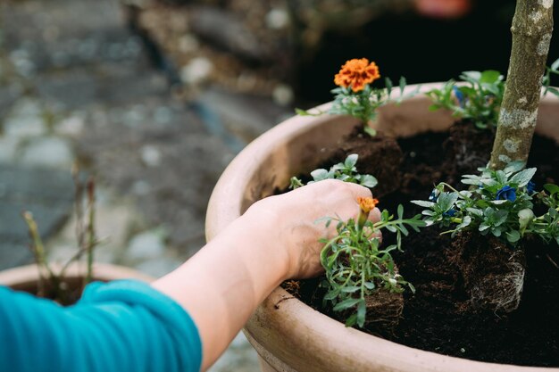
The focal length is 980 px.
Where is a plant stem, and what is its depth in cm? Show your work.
Position in the image: (90, 229)
Edges: (89, 282), (91, 178)
Span in the image = √((91 − 89)² + (282 − 178)²) = 104 px
Physical span ≈ 18.0 cm
Distance from the camera = focal length × physical span ÷ span in the image = 980 × 18.0 ÷ 104 = 169.6 cm
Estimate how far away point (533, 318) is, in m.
1.291
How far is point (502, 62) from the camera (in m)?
2.362
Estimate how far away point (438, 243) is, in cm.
139.9
